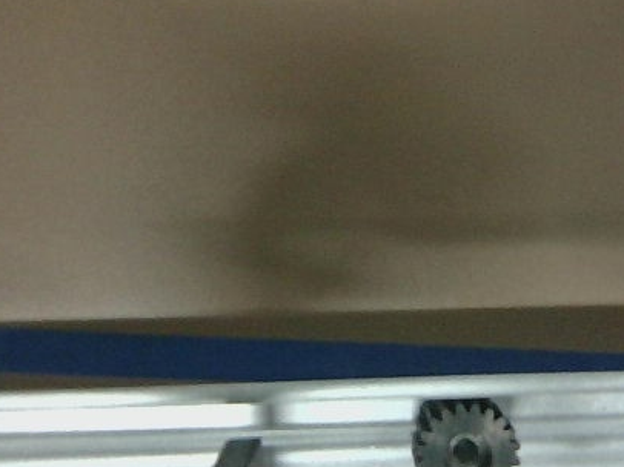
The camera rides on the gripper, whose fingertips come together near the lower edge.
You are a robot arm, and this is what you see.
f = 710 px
Q1. Distance between end-effector fingertips and the bearing gear (mm)? Digits only.
A1. 17

